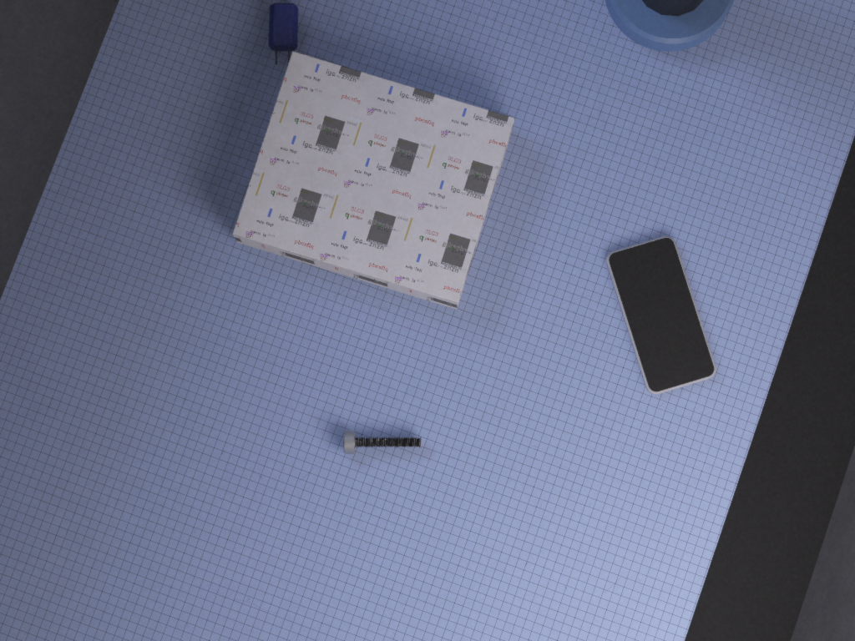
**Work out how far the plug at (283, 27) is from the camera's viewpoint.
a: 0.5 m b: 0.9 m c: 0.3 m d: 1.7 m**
d

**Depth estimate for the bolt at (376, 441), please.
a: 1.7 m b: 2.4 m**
a

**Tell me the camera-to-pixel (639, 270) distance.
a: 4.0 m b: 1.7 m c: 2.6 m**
b

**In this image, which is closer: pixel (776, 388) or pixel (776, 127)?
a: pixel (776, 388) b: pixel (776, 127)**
b

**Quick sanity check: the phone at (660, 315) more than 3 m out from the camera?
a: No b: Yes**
a

